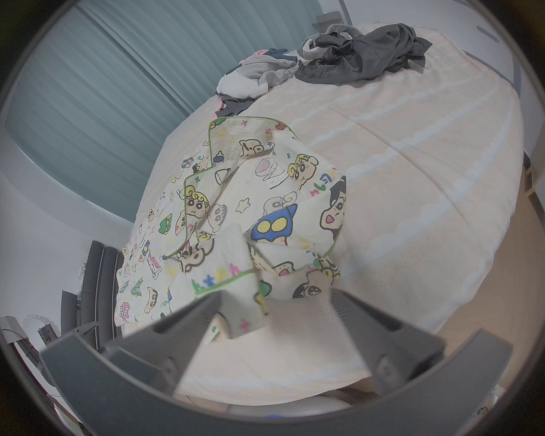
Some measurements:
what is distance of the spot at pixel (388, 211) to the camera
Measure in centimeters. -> Close to 10.8 cm.
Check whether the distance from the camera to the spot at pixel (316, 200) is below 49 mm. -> no
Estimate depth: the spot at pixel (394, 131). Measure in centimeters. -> Its depth is about 13.3 cm.
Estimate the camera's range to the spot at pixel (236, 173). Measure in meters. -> I'd say 0.228 m.
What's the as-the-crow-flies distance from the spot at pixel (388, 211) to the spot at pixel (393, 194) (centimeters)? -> 2.0 cm or so.
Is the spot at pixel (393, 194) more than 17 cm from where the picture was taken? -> no
